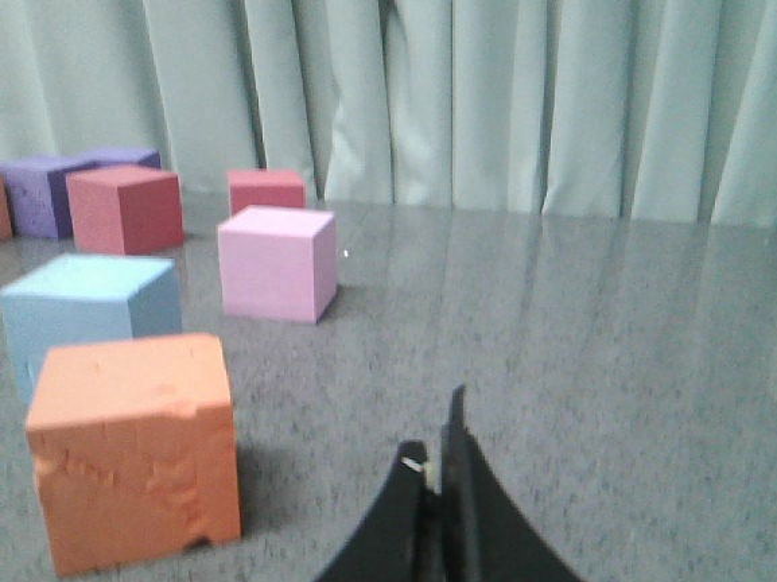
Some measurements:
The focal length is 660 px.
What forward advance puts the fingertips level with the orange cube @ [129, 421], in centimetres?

I'd say 9.6 centimetres.

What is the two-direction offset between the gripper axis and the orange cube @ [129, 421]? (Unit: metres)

Shift 0.102 metres left and 0.042 metres down.

